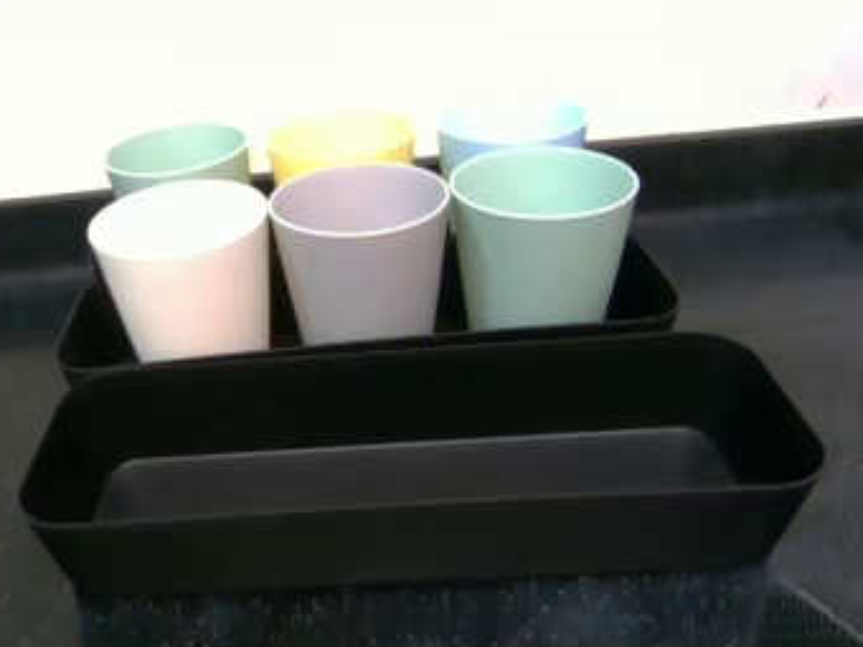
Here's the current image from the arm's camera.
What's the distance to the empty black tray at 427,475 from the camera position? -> approximately 328 mm
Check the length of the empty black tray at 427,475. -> approximately 267 mm
